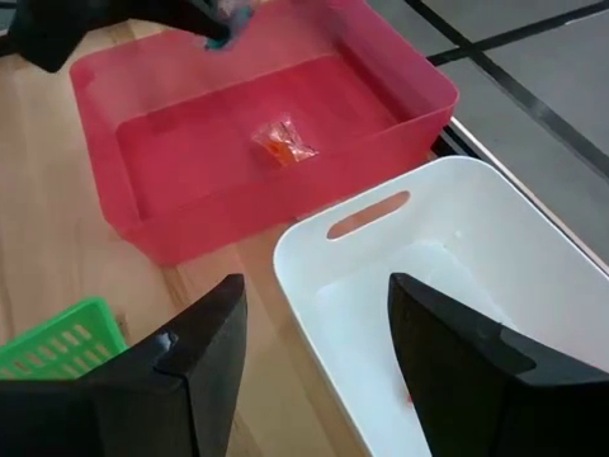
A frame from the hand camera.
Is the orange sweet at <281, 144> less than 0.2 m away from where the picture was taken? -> no
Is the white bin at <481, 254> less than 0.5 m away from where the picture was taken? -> yes
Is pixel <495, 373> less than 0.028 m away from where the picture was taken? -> no
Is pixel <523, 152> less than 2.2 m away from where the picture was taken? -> yes
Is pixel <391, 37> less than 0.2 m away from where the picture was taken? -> no
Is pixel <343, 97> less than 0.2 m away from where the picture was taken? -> no
